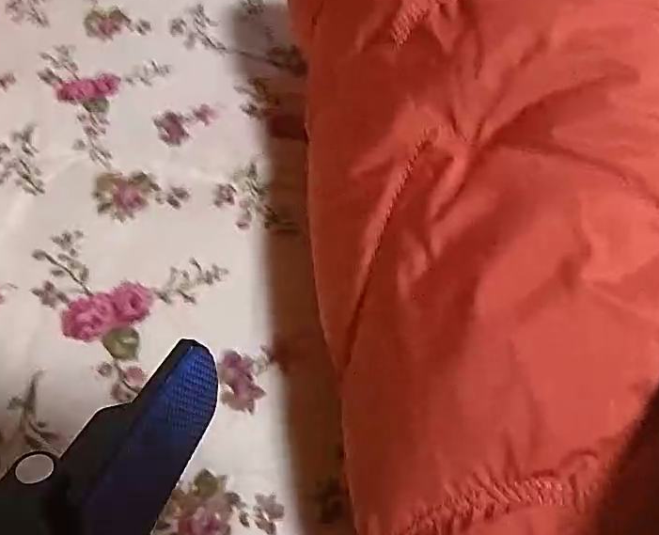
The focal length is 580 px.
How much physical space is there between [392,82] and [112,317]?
113 mm

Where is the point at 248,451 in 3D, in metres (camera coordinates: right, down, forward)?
(-0.025, 0.053, 0.163)

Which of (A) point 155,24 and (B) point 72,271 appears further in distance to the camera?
(A) point 155,24

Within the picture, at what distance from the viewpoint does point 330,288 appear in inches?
5.81

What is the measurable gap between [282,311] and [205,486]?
2.52 inches

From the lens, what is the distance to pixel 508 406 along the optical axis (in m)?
0.099

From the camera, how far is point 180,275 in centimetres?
19.4

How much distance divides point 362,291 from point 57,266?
11.3 centimetres

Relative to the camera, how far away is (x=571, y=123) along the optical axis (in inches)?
4.80

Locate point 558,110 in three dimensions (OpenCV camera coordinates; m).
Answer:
(0.053, -0.037, 0.125)

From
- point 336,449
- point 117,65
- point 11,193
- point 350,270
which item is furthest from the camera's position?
point 117,65

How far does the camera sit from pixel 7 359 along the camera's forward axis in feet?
0.531

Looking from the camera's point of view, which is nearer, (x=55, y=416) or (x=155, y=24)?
(x=55, y=416)

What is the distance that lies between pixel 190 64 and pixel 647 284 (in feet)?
0.743

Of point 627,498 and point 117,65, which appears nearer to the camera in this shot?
point 627,498

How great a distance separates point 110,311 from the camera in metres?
0.180

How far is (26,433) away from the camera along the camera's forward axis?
0.151m

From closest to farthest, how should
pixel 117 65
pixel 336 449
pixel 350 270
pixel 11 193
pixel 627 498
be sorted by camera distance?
pixel 627 498, pixel 350 270, pixel 336 449, pixel 11 193, pixel 117 65

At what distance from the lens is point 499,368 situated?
102mm

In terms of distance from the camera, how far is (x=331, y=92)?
170 millimetres

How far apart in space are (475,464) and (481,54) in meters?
0.098

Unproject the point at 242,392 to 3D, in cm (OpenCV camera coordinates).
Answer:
(-2.7, 3.8, 17.3)

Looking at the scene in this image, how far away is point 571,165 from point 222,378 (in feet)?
0.387
